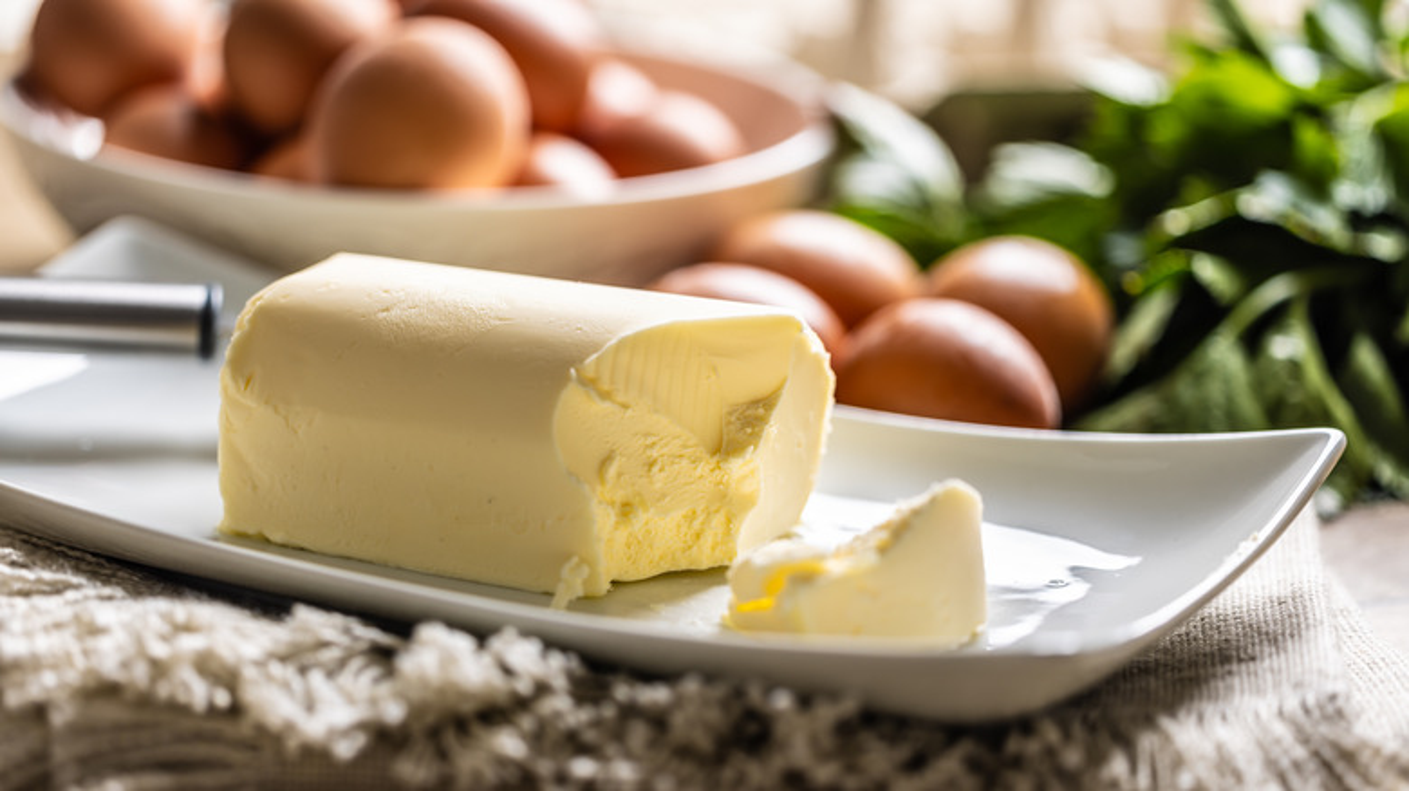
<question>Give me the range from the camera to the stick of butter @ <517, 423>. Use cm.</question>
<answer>about 39.6 centimetres</answer>
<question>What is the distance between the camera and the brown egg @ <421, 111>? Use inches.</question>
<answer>about 20.1 inches</answer>
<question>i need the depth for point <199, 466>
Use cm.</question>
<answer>about 44.3 centimetres</answer>
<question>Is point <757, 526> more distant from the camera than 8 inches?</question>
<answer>yes</answer>
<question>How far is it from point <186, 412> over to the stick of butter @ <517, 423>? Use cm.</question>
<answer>about 10.1 centimetres</answer>
